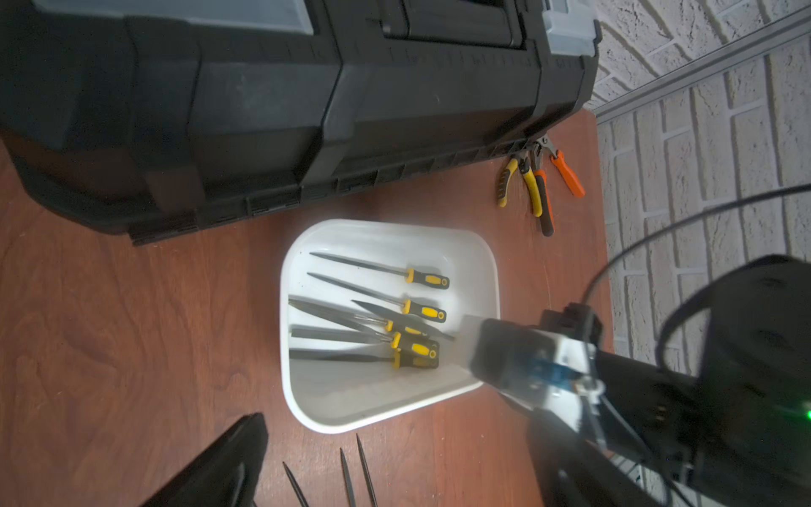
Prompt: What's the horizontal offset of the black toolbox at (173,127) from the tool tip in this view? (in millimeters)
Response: 79 mm to the left.

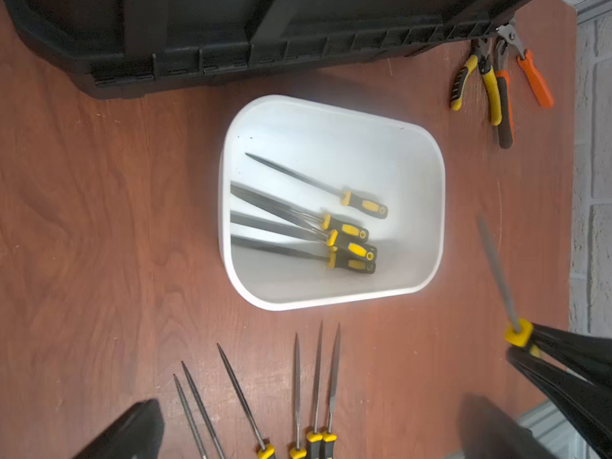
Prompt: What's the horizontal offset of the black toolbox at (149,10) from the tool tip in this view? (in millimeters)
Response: 71 mm to the left.

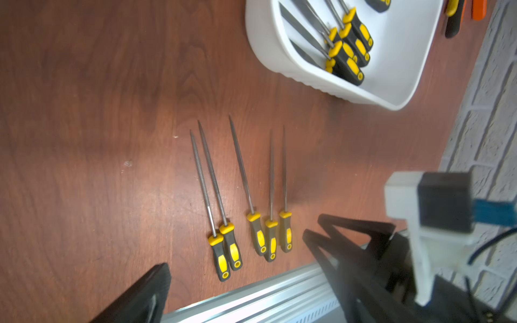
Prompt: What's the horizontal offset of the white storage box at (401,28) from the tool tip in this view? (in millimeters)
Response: 205 mm to the right.

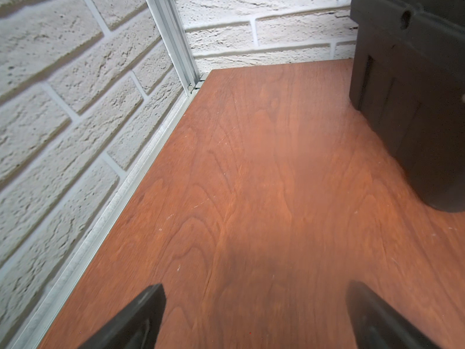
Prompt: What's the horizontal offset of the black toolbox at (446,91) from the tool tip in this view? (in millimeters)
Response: 121 mm to the right.

